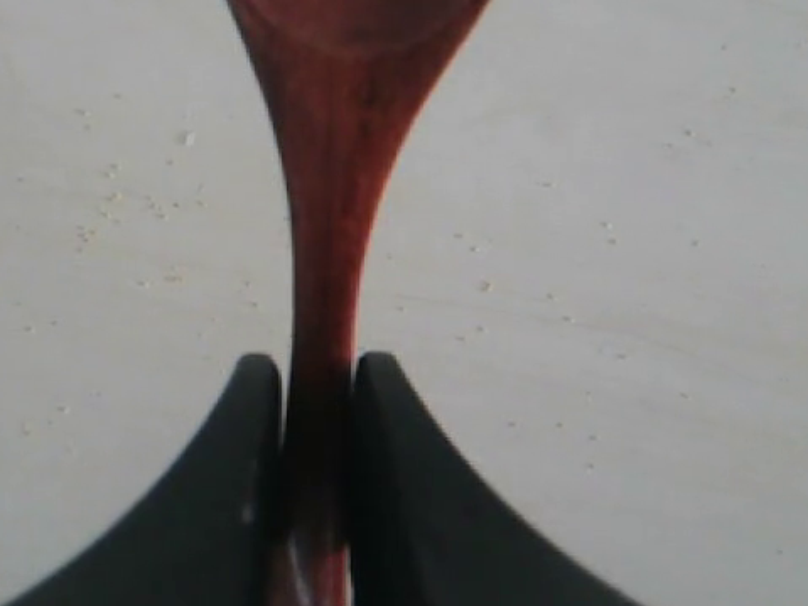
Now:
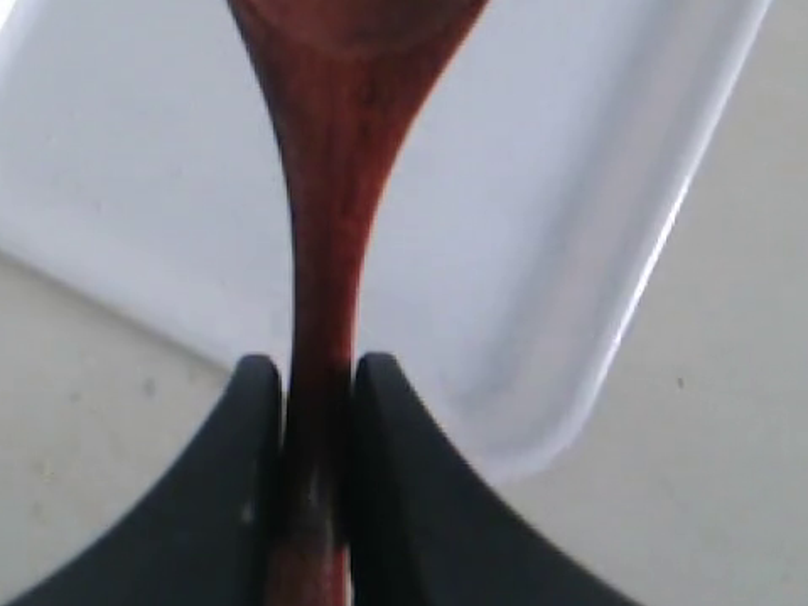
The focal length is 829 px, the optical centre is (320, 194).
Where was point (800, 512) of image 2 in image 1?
[740, 3]
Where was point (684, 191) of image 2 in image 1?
out of view
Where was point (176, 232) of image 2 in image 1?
out of view
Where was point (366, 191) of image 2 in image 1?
moved
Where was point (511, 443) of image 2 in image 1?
out of view
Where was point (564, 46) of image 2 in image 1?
out of view
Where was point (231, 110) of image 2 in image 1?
out of view
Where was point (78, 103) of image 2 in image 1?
out of view
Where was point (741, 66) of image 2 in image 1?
out of view
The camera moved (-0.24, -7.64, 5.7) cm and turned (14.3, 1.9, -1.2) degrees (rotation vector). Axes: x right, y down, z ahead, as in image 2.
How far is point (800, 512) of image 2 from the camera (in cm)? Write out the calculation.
In image 1: (740, 3)
Lens distortion: small
With the camera's turn undone = (740, 3) rotated by (-14.3, -1.9, 1.2) degrees = (698, 223)
Shift in y = 223 - 512 = -289 px
Pixels from centre = 223 - 194 = 29 px
Depth = (focal length × move down - pixels from centre × move ahead) / shift = (829 × (-7.64) - 29 × 5.7) / (-289) = (-6333.56 - 165.3) / (-289) = -6498.86 / (-289) = 22.5 cm
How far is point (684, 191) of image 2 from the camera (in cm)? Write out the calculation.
In image 1: out of view, so can't triangulate
Depth by eye ≈ 22.8 cm
